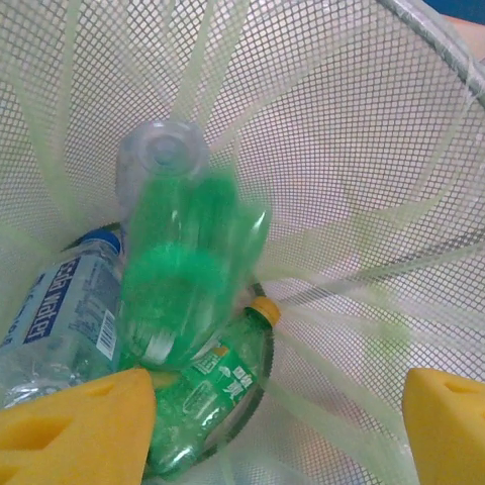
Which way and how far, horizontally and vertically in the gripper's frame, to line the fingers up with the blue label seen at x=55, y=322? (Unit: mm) left by 124; down by 66
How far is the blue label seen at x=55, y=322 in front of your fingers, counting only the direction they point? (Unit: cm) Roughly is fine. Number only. 11
